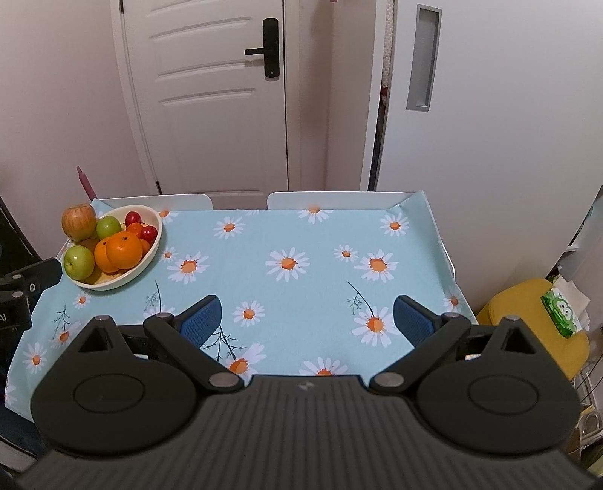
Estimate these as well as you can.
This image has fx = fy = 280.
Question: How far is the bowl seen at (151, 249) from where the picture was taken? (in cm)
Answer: around 38.4 centimetres

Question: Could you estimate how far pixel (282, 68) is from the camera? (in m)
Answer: around 1.086 metres

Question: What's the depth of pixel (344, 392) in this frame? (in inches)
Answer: around 2.1 inches

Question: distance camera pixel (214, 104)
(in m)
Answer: around 1.184 metres

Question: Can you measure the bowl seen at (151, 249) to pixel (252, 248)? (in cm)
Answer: around 16.2 centimetres

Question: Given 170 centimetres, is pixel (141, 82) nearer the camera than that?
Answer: yes

